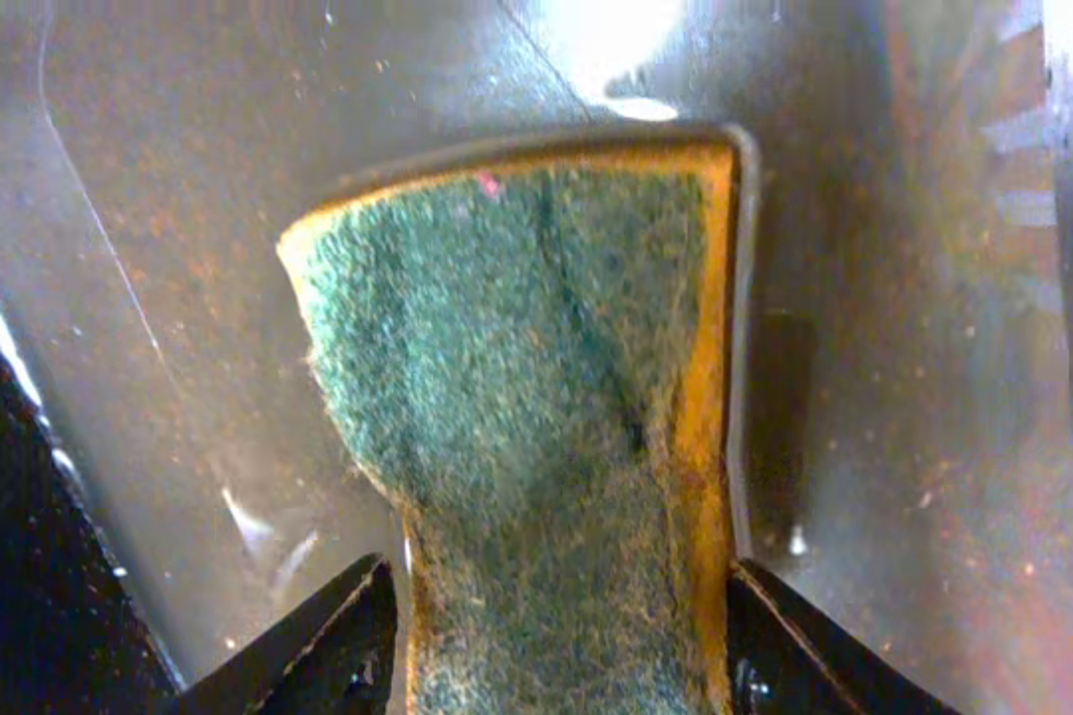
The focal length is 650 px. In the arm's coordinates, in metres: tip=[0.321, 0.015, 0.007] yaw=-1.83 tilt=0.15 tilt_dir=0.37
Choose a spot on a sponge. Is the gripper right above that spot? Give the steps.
Sponge: pixel (523, 400)
Spot straight below the gripper: (553, 591)
Gap right in the picture ≈ -0.004 m
Gap up in the picture ≈ 0.033 m
Picture right, in the arm's axes = (cos(yaw), sin(yaw)) = (cos(-1.83), sin(-1.83)) = (-0.256, -0.967)
Picture up, in the arm's axes = (-sin(yaw), cos(yaw)) = (0.967, -0.256)
Move = gap right * picture right + gap up * picture up = -0.004 * (-0.256, -0.967) + 0.033 * (0.967, -0.256) = (0.033, -0.005) m
New position = tip + move = (0.321, 0.015) + (0.033, -0.005) = (0.354, 0.010) m
Distance to move = sqrt(0.033^2 + (-0.005)^2) = 0.033 m
Lined up (within 0.02 m)? 0.033 >= 0.02, so no
